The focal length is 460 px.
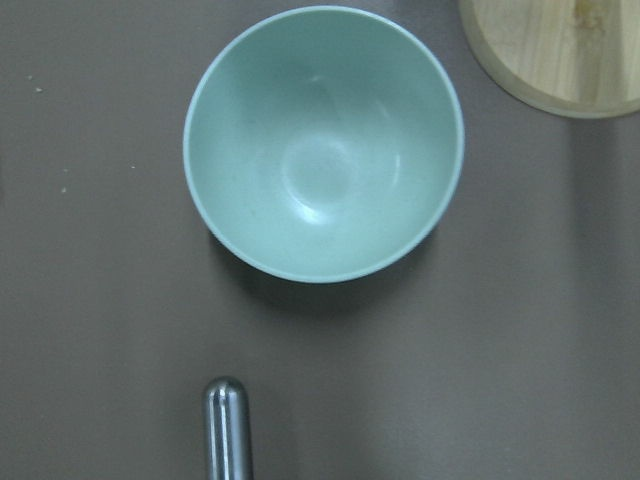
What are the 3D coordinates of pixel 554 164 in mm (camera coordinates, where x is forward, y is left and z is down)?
(267, -135, -43)

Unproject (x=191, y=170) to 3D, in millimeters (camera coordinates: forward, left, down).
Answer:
(224, 63, -33)

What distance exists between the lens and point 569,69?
0.262 meters

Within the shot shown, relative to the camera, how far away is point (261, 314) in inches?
10.80

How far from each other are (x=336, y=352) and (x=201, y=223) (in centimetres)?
11.2

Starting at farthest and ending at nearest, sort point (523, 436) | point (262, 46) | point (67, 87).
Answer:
point (67, 87) → point (523, 436) → point (262, 46)

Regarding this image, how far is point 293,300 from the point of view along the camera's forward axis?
0.898ft

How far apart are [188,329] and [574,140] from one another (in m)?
0.252

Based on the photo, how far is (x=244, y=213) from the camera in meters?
0.251

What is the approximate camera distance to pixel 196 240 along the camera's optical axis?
0.919ft

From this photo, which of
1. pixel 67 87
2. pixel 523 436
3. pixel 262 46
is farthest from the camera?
pixel 67 87

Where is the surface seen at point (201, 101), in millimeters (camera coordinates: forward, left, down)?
(226, 58, -67)

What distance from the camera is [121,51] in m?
0.290

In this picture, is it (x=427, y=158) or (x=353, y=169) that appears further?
(x=353, y=169)

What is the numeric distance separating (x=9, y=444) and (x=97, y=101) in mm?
218

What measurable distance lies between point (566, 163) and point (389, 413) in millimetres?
177

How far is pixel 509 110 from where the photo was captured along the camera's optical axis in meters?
0.271

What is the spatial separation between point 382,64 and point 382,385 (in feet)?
0.584

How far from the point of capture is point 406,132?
253 millimetres

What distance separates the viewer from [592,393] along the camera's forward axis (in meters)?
0.258

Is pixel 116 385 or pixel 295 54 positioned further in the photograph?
pixel 116 385

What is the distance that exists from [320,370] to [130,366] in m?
0.114

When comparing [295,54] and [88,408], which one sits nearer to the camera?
[295,54]
